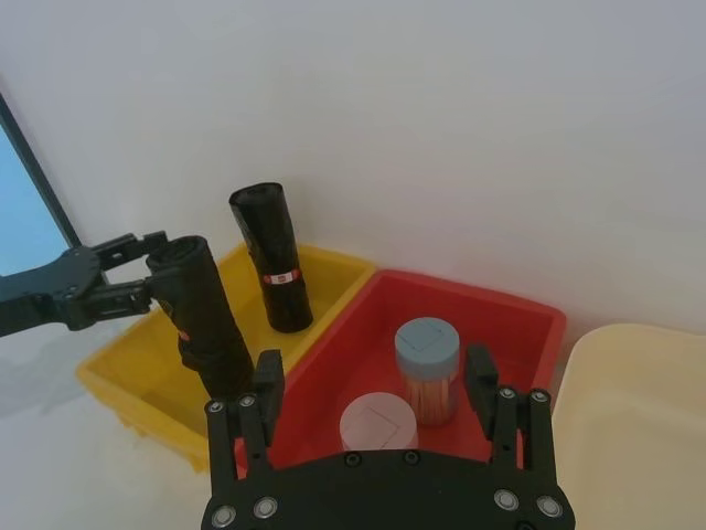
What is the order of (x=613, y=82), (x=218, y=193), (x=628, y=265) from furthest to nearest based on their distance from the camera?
(x=218, y=193)
(x=628, y=265)
(x=613, y=82)

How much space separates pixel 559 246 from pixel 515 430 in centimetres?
24.2

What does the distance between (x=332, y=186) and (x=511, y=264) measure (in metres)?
0.181

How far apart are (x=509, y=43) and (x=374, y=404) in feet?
0.823

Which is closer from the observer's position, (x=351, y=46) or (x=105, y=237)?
(x=351, y=46)

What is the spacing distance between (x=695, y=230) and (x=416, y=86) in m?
0.215

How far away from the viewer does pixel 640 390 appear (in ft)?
1.142

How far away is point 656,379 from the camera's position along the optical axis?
337 millimetres

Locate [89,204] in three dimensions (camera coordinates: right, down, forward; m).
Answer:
(-0.427, -0.099, 0.707)

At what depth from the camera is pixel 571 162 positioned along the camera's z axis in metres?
0.301

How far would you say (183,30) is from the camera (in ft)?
1.341

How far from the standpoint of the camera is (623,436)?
333mm

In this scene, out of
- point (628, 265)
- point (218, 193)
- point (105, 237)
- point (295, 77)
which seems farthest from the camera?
point (105, 237)

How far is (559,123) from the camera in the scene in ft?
0.954

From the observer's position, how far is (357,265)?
1.460ft

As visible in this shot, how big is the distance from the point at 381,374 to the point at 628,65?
301mm

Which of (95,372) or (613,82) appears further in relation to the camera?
(95,372)

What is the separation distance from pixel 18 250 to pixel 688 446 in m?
1.002

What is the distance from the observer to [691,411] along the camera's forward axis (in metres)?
0.334

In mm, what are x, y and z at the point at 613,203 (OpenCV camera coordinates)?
(185, -43, 303)

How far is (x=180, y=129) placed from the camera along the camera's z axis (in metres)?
0.488

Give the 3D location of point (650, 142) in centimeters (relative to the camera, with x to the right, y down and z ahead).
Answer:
(18.9, -7.7, 27.1)
